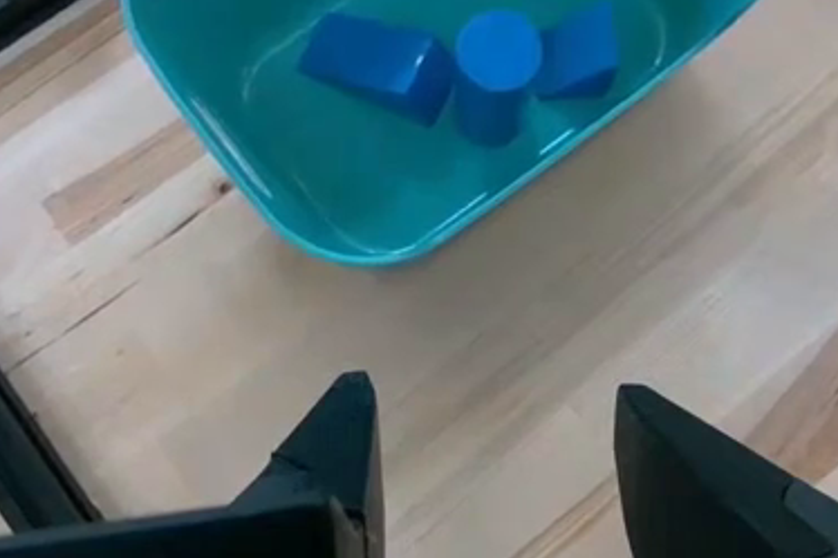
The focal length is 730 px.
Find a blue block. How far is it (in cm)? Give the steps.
Pixel: (379, 61)
Edge pixels: (365, 97), (395, 27)
Size in the image = √((395 - 365)² + (97 - 27)²) = 76 px
True size ≈ 3.2 cm
Depth = focal length · true size / size in the image = 730 · 3.2 / 76 = 30.7 cm
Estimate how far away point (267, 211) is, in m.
0.226
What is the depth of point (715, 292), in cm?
30.8
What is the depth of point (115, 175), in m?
0.309
